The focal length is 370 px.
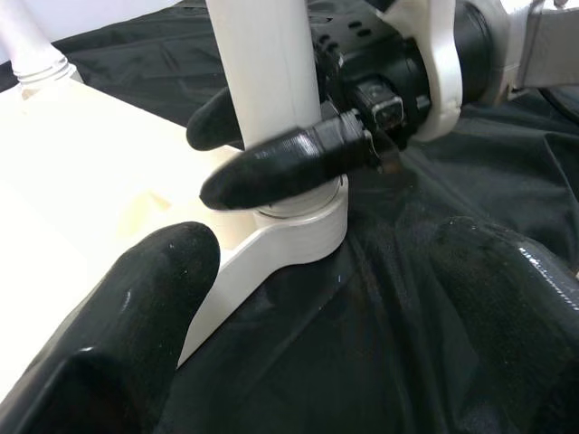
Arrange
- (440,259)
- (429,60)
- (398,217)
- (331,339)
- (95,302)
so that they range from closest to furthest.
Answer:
(95,302), (440,259), (429,60), (331,339), (398,217)

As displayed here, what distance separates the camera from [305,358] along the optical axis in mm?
163

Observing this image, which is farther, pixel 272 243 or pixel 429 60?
pixel 272 243

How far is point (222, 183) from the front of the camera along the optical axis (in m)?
0.155

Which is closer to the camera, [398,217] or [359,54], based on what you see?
[359,54]

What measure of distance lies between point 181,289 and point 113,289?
0.016 meters

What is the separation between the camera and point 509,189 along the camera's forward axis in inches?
8.49

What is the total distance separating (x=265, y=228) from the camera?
0.596 feet

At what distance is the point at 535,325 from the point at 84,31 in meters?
0.619

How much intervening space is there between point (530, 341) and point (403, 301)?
11.5 centimetres

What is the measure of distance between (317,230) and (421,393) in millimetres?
85

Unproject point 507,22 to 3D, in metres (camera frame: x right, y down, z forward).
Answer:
(0.081, -0.073, 0.137)

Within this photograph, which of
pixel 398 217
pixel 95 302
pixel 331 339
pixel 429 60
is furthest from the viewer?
pixel 398 217

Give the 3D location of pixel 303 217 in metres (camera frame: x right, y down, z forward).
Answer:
(0.005, 0.001, 0.183)

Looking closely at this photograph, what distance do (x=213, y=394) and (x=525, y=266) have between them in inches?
5.38

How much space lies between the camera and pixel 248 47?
137 mm

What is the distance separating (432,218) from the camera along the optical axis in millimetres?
206

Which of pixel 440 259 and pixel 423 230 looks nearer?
pixel 440 259

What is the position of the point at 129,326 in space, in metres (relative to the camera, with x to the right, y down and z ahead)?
(-0.027, 0.018, 0.060)

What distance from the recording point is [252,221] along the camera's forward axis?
0.668ft

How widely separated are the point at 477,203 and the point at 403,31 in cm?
11.4

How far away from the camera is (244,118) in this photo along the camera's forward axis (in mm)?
157

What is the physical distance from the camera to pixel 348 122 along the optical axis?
0.143 meters
